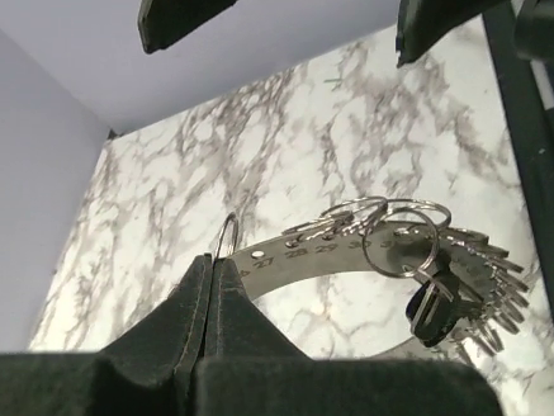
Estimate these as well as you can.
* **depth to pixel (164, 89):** 92 cm
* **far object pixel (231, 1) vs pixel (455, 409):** pixel (231, 1)
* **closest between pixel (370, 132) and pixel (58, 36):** pixel (370, 132)
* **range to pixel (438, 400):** 3 cm
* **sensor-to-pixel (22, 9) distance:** 80 cm
